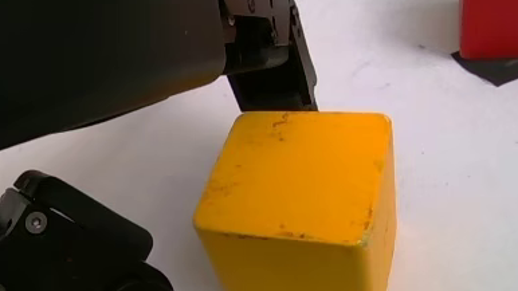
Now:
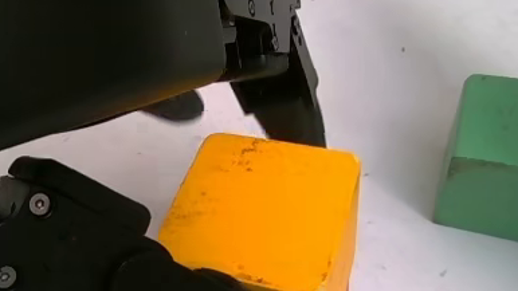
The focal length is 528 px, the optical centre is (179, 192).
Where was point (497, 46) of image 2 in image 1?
out of view
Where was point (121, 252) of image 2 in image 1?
on the gripper
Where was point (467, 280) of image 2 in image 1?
out of view
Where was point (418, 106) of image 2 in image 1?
out of view
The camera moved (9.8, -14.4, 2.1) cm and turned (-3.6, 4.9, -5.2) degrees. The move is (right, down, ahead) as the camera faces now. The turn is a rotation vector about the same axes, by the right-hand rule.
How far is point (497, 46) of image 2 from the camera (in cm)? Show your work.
In image 1: out of view, so can't triangulate
Estimated depth ≈ 29.4 cm
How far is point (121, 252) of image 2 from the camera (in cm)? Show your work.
In image 1: it moves with the camera, so can't triangulate
Estimated depth ≈ 9.5 cm
